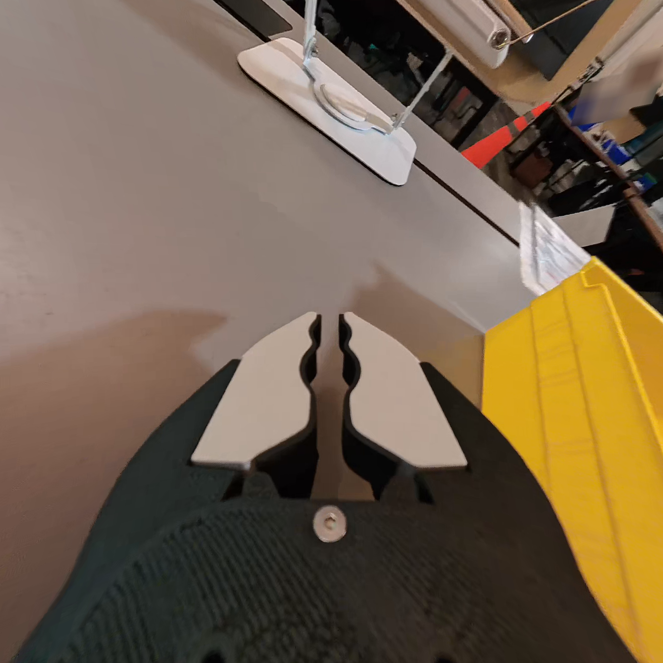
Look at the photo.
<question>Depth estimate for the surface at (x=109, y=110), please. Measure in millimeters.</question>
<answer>Roughly 191 mm.</answer>
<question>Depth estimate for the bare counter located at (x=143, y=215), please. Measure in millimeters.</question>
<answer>Roughly 169 mm.</answer>
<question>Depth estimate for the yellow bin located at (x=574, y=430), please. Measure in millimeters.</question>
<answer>Roughly 154 mm.</answer>
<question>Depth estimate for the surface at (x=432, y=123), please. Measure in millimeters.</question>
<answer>Roughly 2726 mm.</answer>
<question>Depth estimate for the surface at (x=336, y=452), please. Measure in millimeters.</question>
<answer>Roughly 159 mm.</answer>
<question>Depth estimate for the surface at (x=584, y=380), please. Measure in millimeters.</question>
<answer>Roughly 163 mm.</answer>
